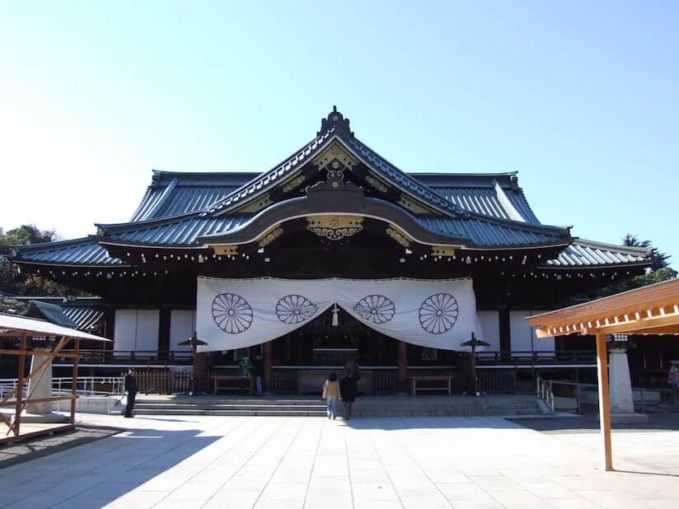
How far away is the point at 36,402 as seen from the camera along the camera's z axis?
1210 cm

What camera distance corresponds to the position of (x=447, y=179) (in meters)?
27.8

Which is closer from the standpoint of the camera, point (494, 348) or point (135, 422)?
point (135, 422)

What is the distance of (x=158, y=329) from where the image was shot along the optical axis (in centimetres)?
2002

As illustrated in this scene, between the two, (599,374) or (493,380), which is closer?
(599,374)

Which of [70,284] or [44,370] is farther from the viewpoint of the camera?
[70,284]

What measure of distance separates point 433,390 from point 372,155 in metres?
7.85

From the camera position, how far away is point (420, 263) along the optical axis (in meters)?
18.4

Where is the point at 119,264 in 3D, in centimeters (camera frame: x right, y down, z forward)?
(-705, 33, 1880)

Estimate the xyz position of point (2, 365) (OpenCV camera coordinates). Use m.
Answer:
(-13.26, 4.35, 23.09)

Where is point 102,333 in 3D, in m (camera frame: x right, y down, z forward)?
(-8.93, 3.00, 22.17)

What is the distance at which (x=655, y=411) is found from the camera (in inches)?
701

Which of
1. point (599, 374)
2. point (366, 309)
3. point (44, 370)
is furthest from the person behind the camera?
point (366, 309)

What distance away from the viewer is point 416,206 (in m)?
19.5

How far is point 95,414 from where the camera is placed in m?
16.6

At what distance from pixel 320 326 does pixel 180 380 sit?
186 inches

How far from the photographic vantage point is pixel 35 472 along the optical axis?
8875 millimetres

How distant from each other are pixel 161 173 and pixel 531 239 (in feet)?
58.7

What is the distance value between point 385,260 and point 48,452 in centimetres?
1093

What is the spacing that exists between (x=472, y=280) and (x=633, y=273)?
5.38 m

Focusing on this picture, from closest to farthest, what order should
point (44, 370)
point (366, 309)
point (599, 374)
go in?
1. point (599, 374)
2. point (44, 370)
3. point (366, 309)

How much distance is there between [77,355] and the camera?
44.5 ft

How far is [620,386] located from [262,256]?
10807 millimetres
